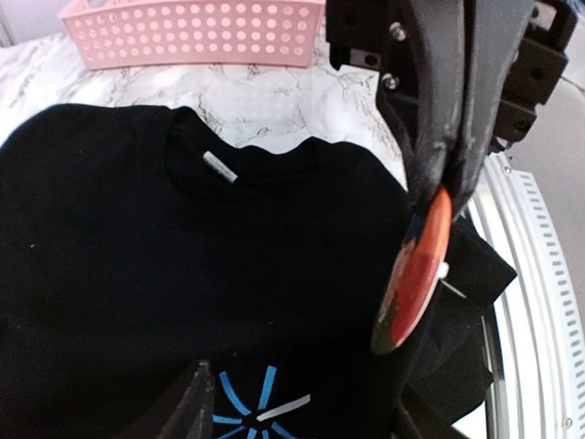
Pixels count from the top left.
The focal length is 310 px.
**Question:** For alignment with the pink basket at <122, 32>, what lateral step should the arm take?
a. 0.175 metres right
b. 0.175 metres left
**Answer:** b. 0.175 metres left

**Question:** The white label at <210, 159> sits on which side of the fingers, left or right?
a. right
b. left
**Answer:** b. left

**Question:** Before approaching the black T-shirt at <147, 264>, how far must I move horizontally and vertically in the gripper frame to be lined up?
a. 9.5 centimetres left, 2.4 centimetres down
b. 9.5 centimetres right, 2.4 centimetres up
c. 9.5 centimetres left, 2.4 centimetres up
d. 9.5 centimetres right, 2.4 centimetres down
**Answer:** a. 9.5 centimetres left, 2.4 centimetres down

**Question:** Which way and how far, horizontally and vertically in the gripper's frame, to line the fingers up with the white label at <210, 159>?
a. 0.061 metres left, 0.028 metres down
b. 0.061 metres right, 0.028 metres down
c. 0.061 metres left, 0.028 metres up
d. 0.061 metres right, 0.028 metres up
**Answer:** c. 0.061 metres left, 0.028 metres up

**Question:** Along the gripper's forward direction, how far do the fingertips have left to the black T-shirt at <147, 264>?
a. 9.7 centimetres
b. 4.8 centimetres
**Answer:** a. 9.7 centimetres

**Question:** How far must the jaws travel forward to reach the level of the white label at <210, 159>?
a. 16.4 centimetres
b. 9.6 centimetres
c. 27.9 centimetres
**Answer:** a. 16.4 centimetres

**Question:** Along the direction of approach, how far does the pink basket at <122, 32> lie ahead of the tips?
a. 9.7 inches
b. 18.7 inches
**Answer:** a. 9.7 inches

